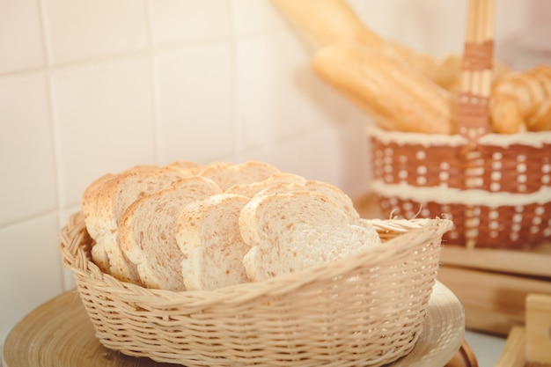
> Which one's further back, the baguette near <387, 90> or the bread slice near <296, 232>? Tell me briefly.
The baguette is deeper.
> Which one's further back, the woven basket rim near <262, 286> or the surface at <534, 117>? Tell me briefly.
The surface at <534, 117> is deeper.
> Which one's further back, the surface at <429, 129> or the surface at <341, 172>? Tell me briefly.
The surface at <341, 172> is deeper.
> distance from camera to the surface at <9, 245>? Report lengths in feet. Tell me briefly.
Around 3.5 feet.
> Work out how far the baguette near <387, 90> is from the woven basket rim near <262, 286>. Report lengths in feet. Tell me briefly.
About 1.5 feet apart.
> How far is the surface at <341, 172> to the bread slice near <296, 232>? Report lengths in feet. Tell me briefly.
My estimate is 2.2 feet.
